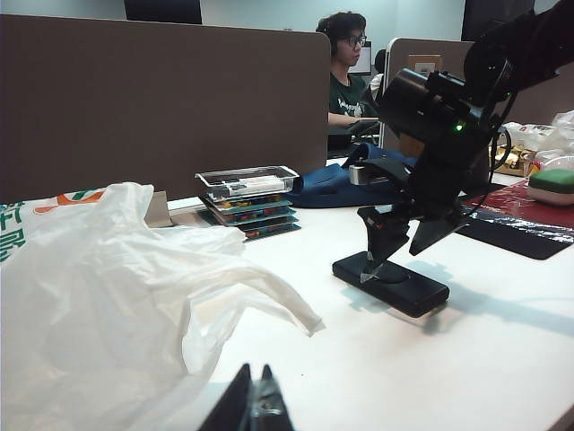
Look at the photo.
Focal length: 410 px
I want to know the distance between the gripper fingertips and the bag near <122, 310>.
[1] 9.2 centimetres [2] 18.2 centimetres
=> [2] 18.2 centimetres
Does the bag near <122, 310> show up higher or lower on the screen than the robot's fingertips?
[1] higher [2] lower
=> [1] higher
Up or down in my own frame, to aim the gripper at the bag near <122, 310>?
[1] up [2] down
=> [2] down
